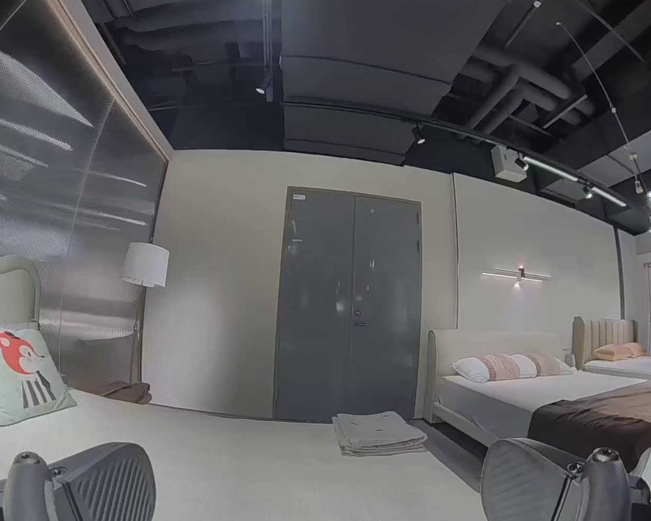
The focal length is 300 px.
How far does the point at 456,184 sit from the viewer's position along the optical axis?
329.5cm

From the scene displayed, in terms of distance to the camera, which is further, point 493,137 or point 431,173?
point 431,173

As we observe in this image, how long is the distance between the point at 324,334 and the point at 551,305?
2978 mm

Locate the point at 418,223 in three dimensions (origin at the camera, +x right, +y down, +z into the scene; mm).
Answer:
(1006, -417, 3144)

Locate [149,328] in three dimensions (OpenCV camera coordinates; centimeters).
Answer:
(-175.9, 63.0, 256.7)

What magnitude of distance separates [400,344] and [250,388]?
1.542 m

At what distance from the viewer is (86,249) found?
66.94 inches

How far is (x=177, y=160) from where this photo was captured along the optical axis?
3013 millimetres

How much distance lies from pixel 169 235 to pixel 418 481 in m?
2.995

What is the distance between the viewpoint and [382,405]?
268.3 centimetres

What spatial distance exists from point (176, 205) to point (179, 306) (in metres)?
1.076

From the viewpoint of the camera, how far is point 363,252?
2.999m

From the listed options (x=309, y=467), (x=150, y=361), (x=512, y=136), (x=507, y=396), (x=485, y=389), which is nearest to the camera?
(x=309, y=467)

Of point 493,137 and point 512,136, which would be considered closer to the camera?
point 493,137

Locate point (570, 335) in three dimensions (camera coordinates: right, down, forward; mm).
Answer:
(3347, 895, 3072)

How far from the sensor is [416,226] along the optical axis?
3.133 m

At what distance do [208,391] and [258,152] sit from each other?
8.334 feet

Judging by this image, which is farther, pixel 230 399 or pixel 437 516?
pixel 230 399

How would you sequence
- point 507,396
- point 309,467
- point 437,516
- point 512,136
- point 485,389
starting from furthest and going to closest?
point 512,136 > point 485,389 > point 507,396 > point 309,467 > point 437,516

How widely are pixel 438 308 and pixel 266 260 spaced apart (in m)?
1.826

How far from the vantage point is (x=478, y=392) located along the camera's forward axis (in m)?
1.914

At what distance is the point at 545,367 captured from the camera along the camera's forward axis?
2344 millimetres

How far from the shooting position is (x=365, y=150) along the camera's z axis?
3.091m
